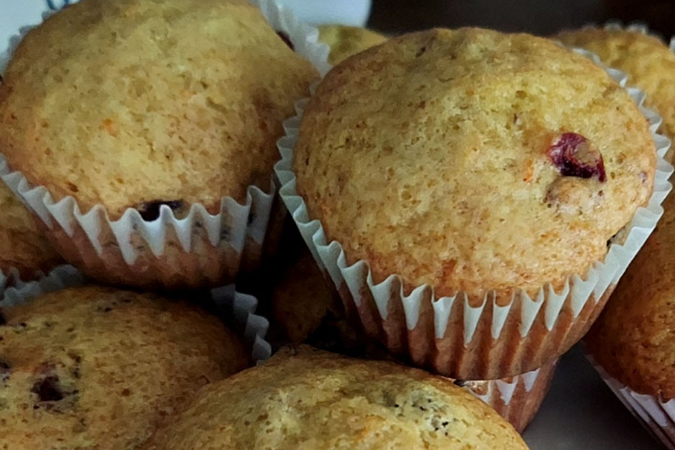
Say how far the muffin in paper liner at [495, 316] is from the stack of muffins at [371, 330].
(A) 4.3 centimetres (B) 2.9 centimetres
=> B
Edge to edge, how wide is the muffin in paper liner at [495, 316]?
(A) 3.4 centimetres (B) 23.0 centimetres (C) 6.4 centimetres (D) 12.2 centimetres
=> C
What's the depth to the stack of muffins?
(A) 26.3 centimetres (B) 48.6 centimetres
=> A
